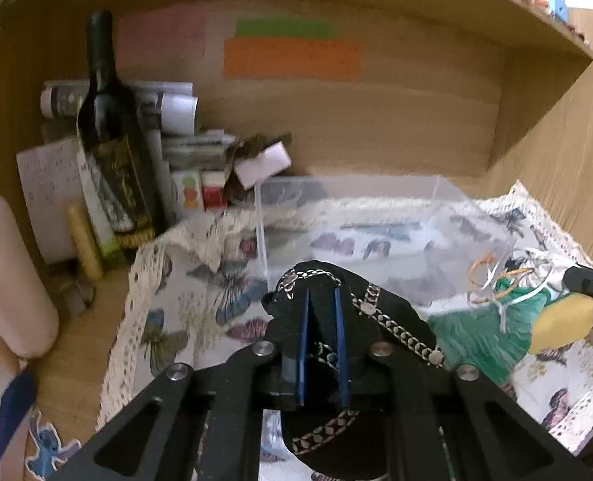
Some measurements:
1. Based on this photo, what's the distance between point <446, 272> and point <285, 352>? [mm]
282
2. depth of point <285, 352>
[mm]
78
3. Is point <384, 184> farther from the camera than point <140, 99>? (yes/no)
Yes.
4. Which is nearer to us in this shot, point <186, 289> or point <193, 67>?
point <186, 289>
5. distance from camera to point <446, 272>? [mm]
296
6. Find the depth of point <129, 55>. [mm]
299
